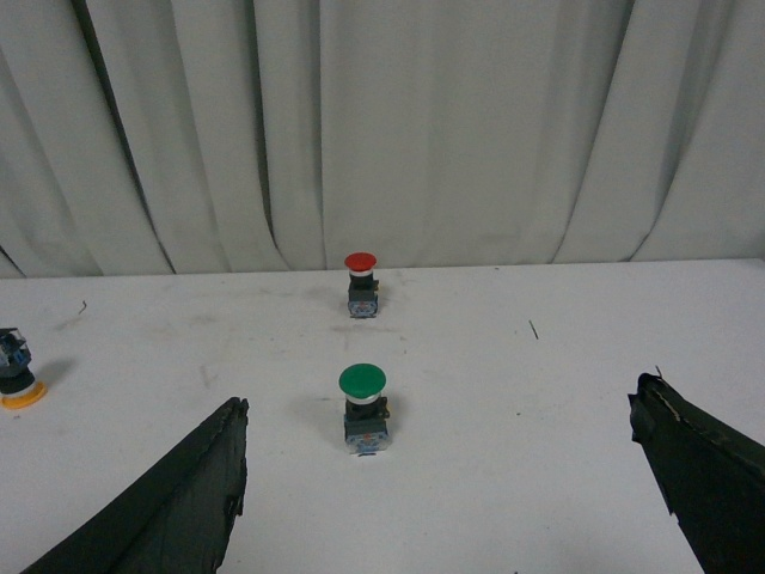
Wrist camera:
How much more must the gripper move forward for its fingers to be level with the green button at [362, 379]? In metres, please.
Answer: Estimated 0.242 m.
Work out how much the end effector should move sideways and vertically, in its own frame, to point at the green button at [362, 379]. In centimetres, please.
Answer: Move 2.6 cm to the left and 20.0 cm down.
